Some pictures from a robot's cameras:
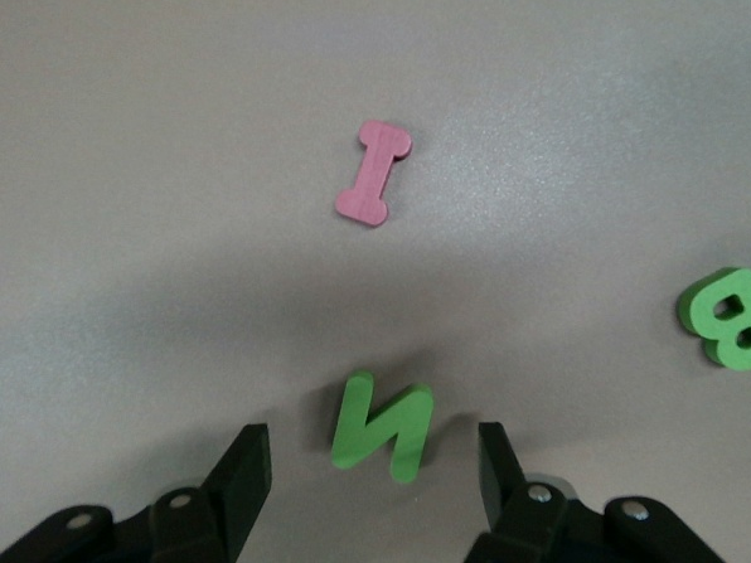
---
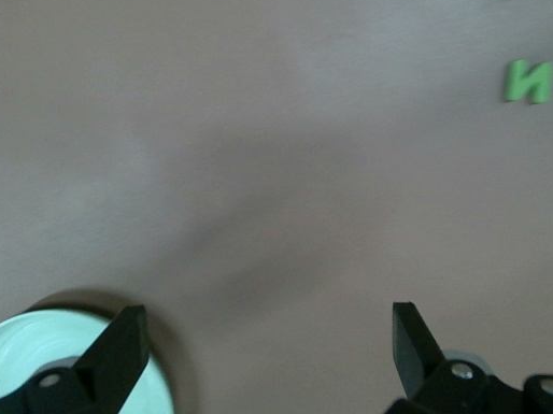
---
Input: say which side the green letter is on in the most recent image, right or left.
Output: right
